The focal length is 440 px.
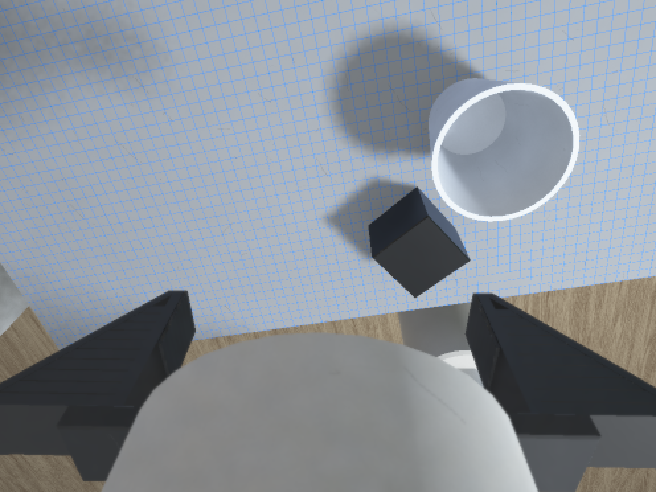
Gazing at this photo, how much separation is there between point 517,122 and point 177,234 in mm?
257

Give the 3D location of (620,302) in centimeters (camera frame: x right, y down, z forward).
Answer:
(75.4, 14.5, 115.2)

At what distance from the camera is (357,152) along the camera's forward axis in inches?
12.33

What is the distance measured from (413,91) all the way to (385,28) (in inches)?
1.69

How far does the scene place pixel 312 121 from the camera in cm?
30.2

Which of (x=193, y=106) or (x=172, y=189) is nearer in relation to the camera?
(x=193, y=106)

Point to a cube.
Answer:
(415,244)

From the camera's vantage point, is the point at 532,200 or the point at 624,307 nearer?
the point at 532,200

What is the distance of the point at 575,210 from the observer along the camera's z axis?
0.333 m

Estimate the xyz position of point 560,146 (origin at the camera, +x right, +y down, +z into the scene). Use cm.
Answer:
(12.6, -5.4, 24.2)

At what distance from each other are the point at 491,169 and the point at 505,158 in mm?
12

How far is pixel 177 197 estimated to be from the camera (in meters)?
0.334

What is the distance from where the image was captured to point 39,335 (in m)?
1.253

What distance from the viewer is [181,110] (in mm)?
300

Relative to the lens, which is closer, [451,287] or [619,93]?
[619,93]

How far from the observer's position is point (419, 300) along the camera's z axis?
0.379m

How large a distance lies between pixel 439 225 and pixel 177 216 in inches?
7.70

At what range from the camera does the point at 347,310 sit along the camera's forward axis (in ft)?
1.266

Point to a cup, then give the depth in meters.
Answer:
[500, 147], 0.295 meters
